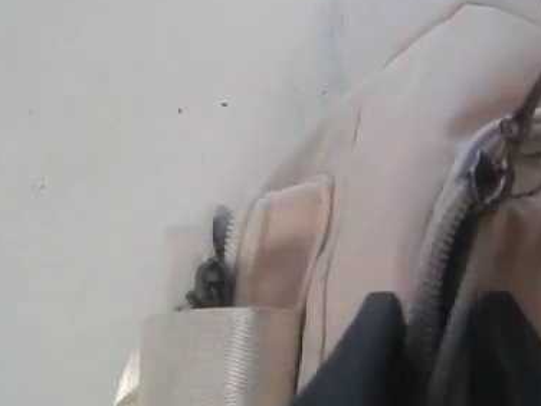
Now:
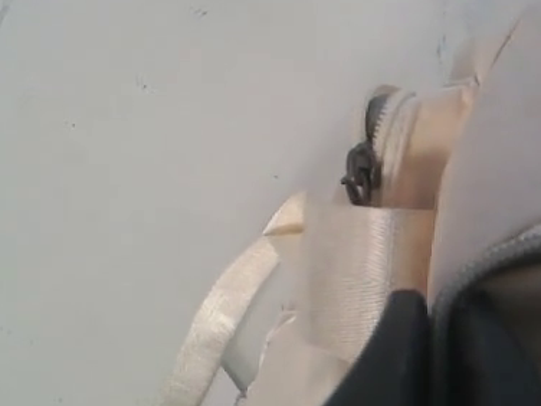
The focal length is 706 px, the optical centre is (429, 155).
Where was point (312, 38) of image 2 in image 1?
[167, 182]
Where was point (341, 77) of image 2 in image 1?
[206, 218]
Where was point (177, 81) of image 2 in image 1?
[29, 269]
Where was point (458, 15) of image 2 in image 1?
[317, 117]
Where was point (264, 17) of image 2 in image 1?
[110, 173]
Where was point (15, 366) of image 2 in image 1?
out of view
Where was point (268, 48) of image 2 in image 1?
[121, 206]
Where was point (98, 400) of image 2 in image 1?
out of view
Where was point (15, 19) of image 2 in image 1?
out of view
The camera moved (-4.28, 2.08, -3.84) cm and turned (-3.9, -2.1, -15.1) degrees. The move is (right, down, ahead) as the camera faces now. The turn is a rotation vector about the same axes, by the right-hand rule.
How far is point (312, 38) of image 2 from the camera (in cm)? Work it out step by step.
Same point in image 1: (167, 182)
Lens distortion: small
With the camera's turn undone = (167, 182) rotated by (3.9, 2.1, 15.1) degrees = (203, 69)
Shift in x = 203 - 312 = -109 px
Pixels from centre = 203 - 429 = -226 px
Depth = (focal length * move right - pixels from centre * move ahead) / shift = (706 * (-4.28) - (-226) * (-3.84)) / (-109) = (-3021.68 - 867.84) / (-109) = -3889.52 / (-109) = 35.7 cm
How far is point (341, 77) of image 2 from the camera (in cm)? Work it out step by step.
Same point in image 1: (206, 218)
Lens distortion: small
With the camera's turn undone = (206, 218) rotated by (3.9, 2.1, 15.1) degrees = (232, 114)
Shift in x = 232 - 341 = -109 px
Pixels from centre = 232 - 429 = -197 px
Depth = (focal length * move right - pixels from centre * move ahead) / shift = (706 * (-4.28) - (-197) * (-3.84)) / (-109) = (-3021.68 - 756.48) / (-109) = -3778.16 / (-109) = 34.7 cm
